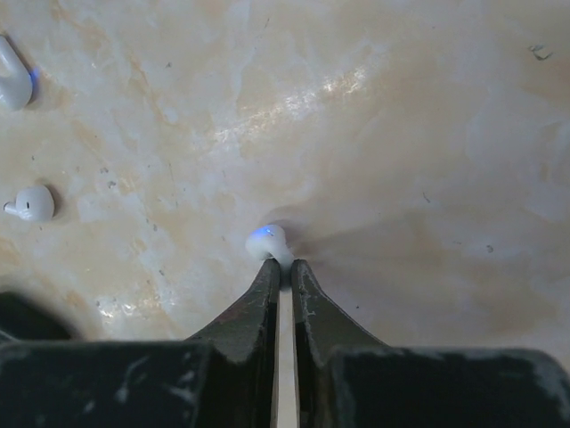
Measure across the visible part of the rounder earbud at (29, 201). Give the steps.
Actual size: about 1.6 cm
Opposite edges: (29, 186), (29, 220)
Size in pixels = 220 - 186 = 34 px
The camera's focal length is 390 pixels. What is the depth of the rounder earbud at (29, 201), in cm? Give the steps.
Distance = focal length * actual size / size in pixels = 390 * 1.6 / 34 = 18.4 cm
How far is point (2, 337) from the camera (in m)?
0.19
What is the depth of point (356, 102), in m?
0.14
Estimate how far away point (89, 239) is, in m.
0.19
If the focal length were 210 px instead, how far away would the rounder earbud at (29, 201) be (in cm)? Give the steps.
Distance = focal length * actual size / size in pixels = 210 * 1.6 / 34 = 9.9 cm
